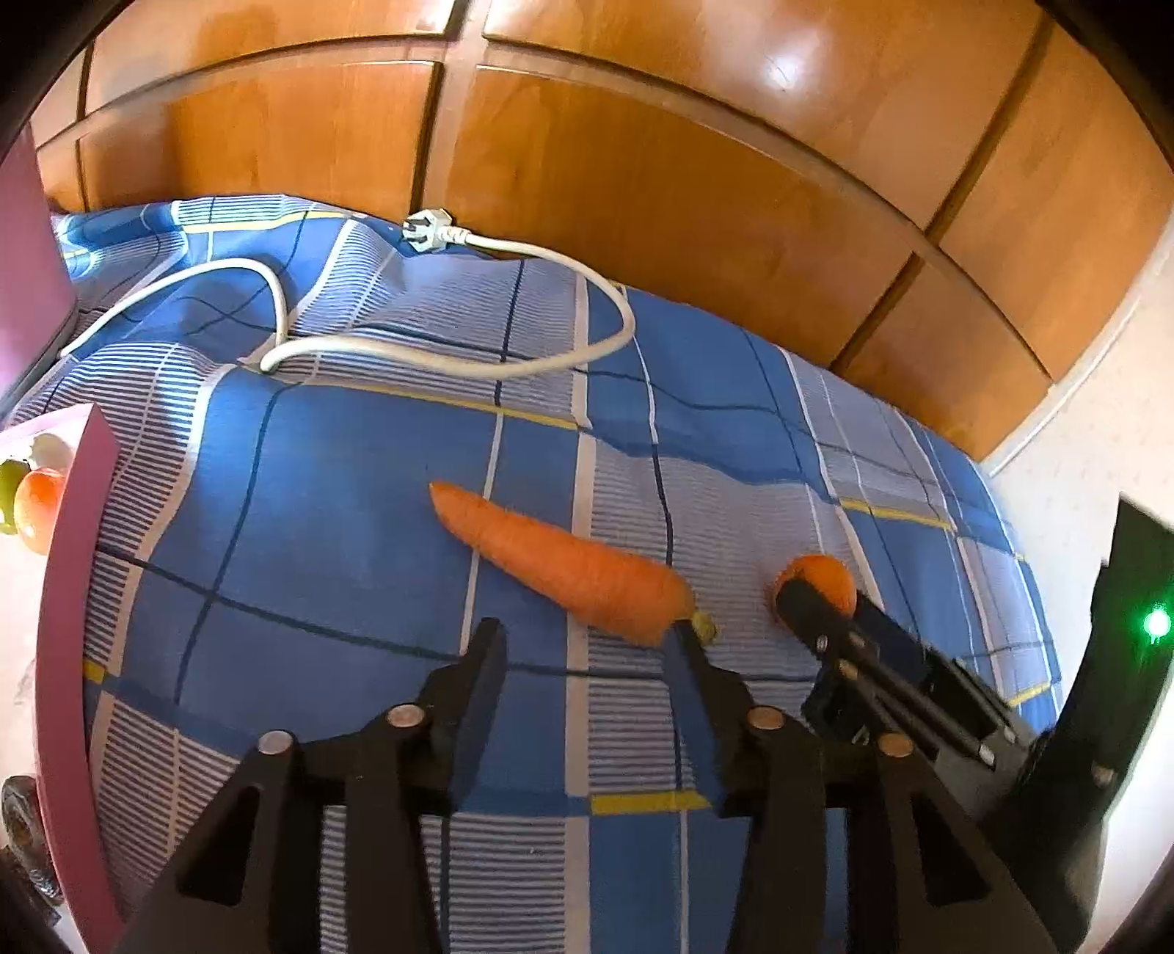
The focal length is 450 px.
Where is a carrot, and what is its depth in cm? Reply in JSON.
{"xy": [625, 594], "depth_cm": 15.0}
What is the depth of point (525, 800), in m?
0.122
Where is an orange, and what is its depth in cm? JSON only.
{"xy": [821, 571], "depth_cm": 17.6}
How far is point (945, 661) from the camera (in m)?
0.134
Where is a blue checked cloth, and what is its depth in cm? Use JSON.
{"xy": [279, 577], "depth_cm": 13.2}
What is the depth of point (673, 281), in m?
0.314
